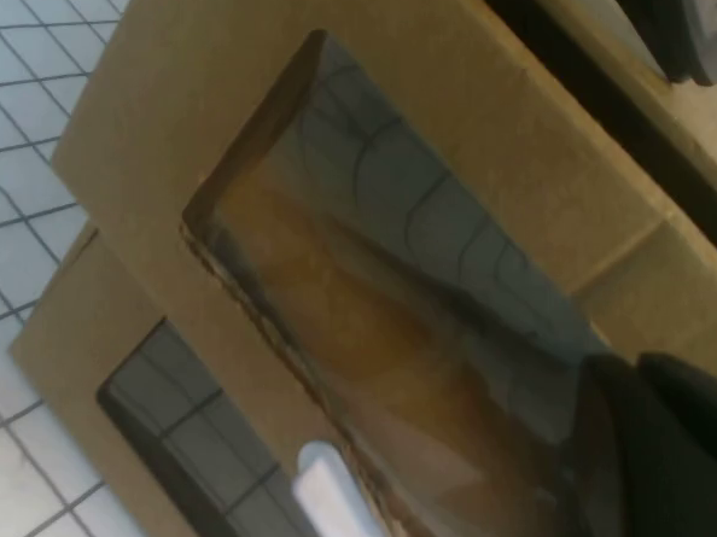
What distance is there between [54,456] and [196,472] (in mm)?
81

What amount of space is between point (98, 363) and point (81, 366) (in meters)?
0.01

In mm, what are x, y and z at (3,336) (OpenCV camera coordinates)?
(-182, 35, 374)

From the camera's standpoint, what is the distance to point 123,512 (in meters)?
0.35

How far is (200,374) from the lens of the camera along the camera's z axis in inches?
11.69

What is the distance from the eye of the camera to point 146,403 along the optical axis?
318 millimetres

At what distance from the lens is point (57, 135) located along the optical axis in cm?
49.3

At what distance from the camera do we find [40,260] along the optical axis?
1.375ft

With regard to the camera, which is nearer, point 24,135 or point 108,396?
point 108,396

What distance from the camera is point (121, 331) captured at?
31.1 centimetres

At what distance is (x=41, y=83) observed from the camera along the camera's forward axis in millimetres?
518

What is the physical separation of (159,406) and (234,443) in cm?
4.0

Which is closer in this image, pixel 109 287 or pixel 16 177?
pixel 109 287

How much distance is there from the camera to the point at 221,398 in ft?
0.97

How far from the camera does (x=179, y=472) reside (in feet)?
1.06

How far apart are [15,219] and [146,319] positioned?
0.580ft

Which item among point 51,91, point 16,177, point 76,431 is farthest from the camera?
point 51,91

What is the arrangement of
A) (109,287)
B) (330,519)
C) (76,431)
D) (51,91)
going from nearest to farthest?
(330,519)
(109,287)
(76,431)
(51,91)

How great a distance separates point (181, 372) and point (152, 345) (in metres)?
0.02

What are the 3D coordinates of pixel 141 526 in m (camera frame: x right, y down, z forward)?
(-0.103, 0.124, 0.350)

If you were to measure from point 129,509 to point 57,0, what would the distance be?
435 mm

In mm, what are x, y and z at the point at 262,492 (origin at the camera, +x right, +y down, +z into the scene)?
(-39, 92, 300)

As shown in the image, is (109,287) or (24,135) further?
(24,135)
